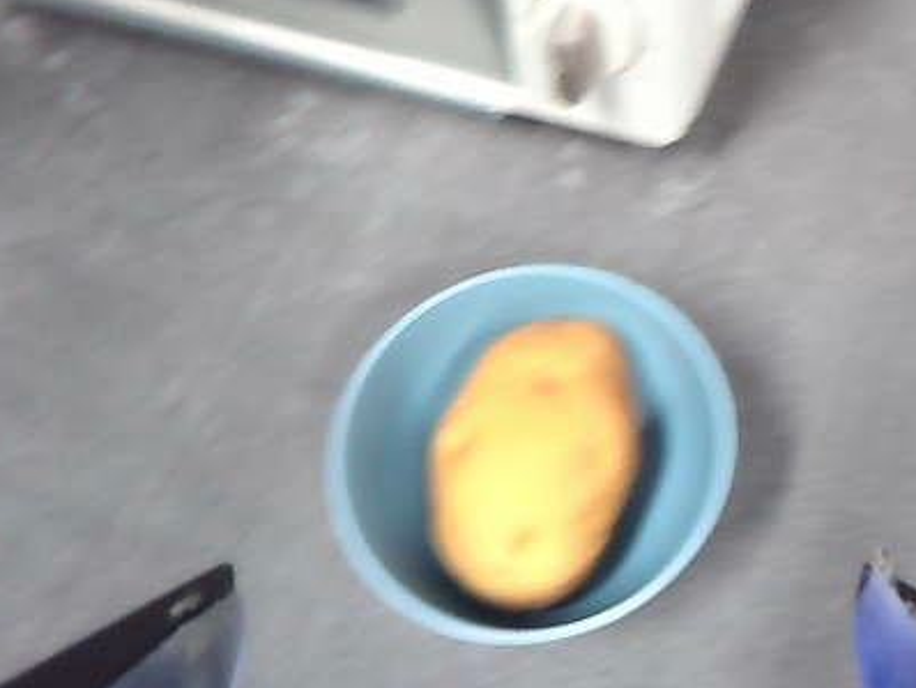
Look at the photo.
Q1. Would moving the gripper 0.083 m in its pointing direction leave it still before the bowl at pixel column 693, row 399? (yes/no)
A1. Yes

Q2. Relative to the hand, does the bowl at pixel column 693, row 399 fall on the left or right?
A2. Hmm, right.

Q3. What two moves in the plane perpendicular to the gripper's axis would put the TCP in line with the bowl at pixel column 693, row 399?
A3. Go 0.046 m right and 0.048 m down.

